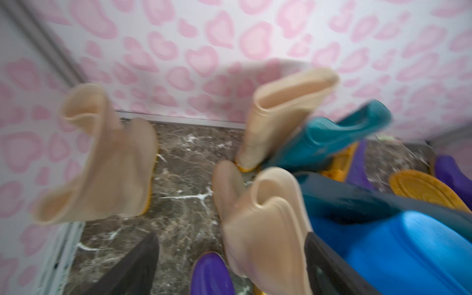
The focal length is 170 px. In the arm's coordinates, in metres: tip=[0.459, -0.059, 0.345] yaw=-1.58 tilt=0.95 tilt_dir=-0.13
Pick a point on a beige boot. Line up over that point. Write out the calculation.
Beige boot: pixel (274, 111)
Where the gripper would land: (206, 237)
Error right in the picture ≈ 0.074 m
Error up in the picture ≈ 0.150 m
Picture right, in the arm's axes = (cos(yaw), sin(yaw)) = (cos(-1.58), sin(-1.58)) = (-0.009, -1.000)
Picture up, in the arm's axes = (-sin(yaw), cos(yaw)) = (1.000, -0.009)
Move = error right * picture right + error up * picture up = 0.074 * (-0.009, -1.000) + 0.150 * (1.000, -0.009) = (0.149, -0.075) m
Goal = tip + move = (0.459, -0.059) + (0.149, -0.075) = (0.608, -0.134) m
Distance to move = sqrt(0.149^2 + (-0.075)^2) = 0.167 m
Lined up to begin with (within 0.02 m)? 0.167 >= 0.02, so no
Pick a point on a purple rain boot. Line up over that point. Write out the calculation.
Purple rain boot: pixel (210, 279)
Where the gripper would land: (206, 237)
Error right in the picture ≈ 0.009 m
Error up in the picture ≈ -0.066 m
Picture right, in the arm's axes = (cos(yaw), sin(yaw)) = (cos(-1.58), sin(-1.58)) = (-0.009, -1.000)
Picture up, in the arm's axes = (-sin(yaw), cos(yaw)) = (1.000, -0.009)
Move = error right * picture right + error up * picture up = 0.009 * (-0.009, -1.000) + (-0.066) * (1.000, -0.009) = (-0.066, -0.008) m
Goal = tip + move = (0.459, -0.059) + (-0.066, -0.008) = (0.393, -0.067) m
Distance to move = sqrt((-0.066)^2 + (-0.008)^2) = 0.066 m
Lined up to begin with (within 0.02 m)? 0.066 >= 0.02, so no
